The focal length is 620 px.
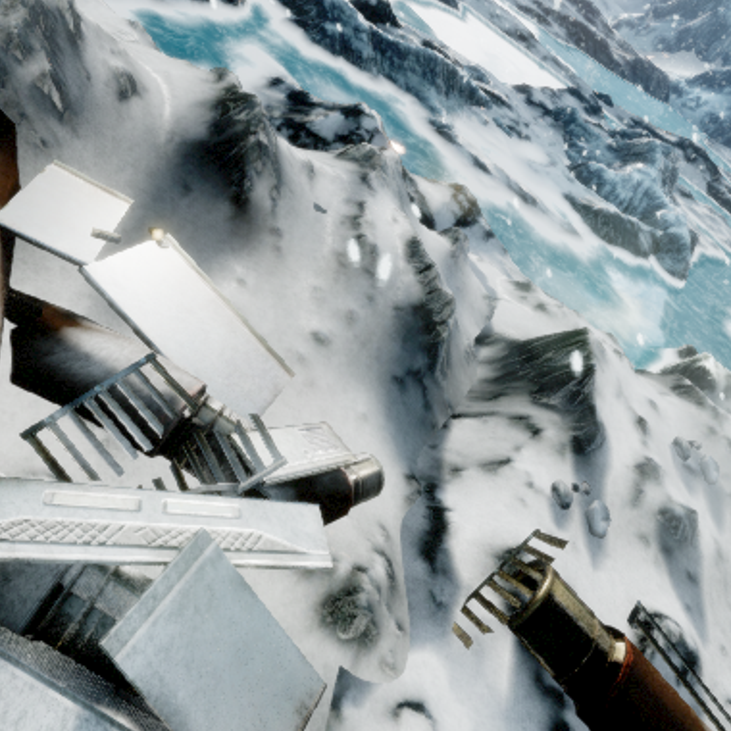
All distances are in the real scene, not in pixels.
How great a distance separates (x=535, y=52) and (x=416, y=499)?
19.2 meters

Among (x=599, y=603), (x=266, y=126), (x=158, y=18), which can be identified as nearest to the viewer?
(x=599, y=603)

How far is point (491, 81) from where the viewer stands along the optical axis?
11.3 m

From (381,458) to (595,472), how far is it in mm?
1152

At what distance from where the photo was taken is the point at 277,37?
7.66 m

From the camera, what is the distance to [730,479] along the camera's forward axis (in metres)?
3.60

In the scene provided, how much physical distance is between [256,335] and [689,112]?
39960 mm

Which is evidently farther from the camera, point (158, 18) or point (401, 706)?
point (158, 18)

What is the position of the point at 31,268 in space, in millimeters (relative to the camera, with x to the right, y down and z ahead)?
(-1273, -387, 2386)

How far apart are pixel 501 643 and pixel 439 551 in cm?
40

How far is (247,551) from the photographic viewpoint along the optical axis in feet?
5.61

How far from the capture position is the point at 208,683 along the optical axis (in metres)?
1.53

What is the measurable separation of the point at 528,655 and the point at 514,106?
11.4m

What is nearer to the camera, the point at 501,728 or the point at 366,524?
the point at 501,728

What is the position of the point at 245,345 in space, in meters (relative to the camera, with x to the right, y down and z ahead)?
(-0.48, -0.10, 2.50)

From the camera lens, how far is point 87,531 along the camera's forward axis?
1535 mm

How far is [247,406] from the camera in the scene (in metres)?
2.30

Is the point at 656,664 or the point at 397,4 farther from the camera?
the point at 397,4

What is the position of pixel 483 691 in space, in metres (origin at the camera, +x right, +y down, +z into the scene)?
(0.40, 1.07, 2.23)

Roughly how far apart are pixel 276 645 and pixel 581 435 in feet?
6.98

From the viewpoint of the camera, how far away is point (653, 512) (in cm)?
314

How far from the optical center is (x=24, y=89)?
259 cm

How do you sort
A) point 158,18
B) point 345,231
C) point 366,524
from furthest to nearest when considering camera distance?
point 158,18 > point 345,231 > point 366,524
